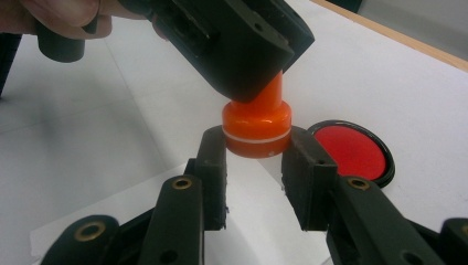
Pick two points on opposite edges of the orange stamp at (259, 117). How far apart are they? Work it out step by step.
Real span ≈ 2.2 cm
Endpoints: (222, 127), (290, 110)
Apparent span = √((290 - 222)² + (127 - 110)²) = 70 px
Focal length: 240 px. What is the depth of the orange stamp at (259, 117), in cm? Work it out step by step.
Distance = focal length × real span / apparent span = 240 × 2.2 / 70 = 7.5 cm
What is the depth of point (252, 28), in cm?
6.1
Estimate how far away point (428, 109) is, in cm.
24.7
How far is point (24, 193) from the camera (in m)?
0.155
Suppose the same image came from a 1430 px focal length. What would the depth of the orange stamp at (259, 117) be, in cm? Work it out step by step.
Distance = focal length × real span / apparent span = 1430 × 2.2 / 70 = 44.9 cm
